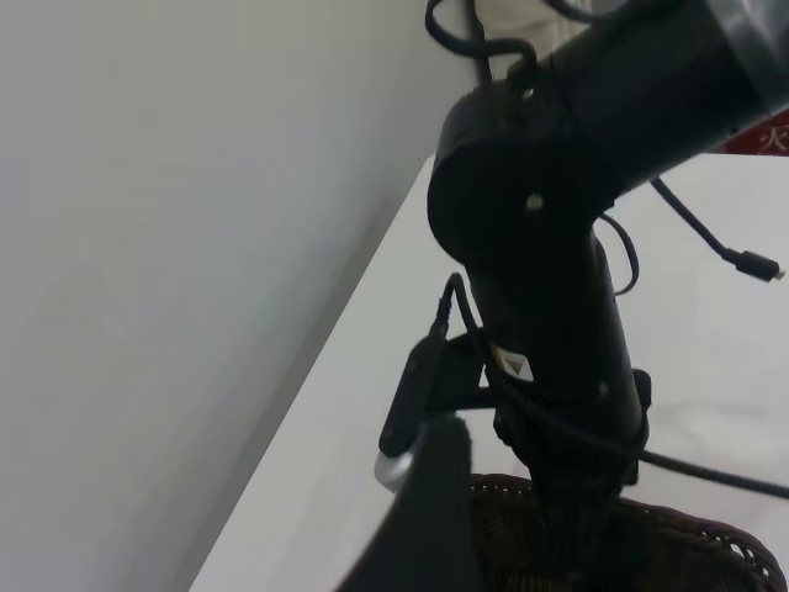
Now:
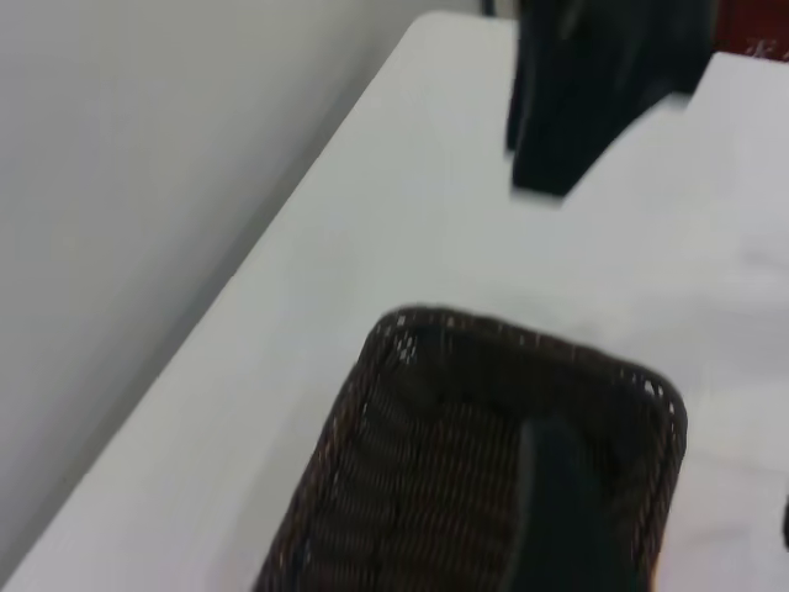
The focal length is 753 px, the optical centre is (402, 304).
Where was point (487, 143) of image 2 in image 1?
hidden
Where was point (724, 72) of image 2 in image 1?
[751, 171]
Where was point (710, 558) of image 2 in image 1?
out of view
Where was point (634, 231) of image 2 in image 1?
[689, 347]
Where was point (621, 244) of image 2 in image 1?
[679, 363]
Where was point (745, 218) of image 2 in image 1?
out of view
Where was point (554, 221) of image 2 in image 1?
hidden
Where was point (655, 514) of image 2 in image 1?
out of view
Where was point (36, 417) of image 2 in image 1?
out of view
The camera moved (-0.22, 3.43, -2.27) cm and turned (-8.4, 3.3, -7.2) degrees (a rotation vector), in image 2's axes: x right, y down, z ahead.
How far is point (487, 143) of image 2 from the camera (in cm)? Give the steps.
In image 1: hidden, so can't triangulate
Estimated depth ≈ 75.7 cm
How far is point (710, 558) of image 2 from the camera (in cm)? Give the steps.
In image 1: out of view, so can't triangulate
Estimated depth ≈ 51.3 cm
